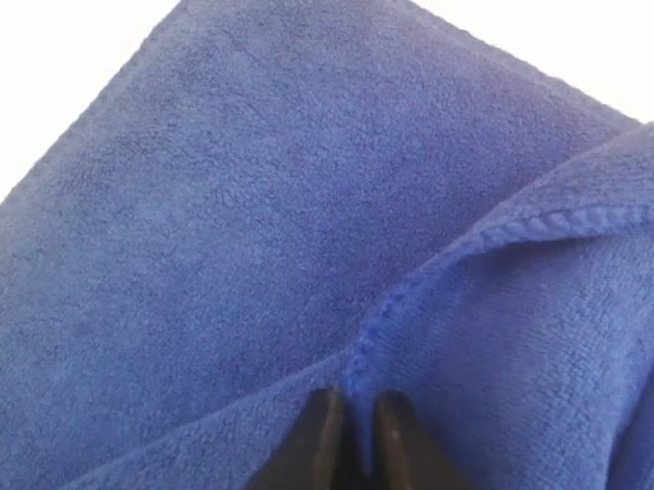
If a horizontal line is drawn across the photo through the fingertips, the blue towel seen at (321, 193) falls above it.
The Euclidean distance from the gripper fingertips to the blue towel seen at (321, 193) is 7.1 cm.
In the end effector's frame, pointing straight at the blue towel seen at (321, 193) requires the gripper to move up.
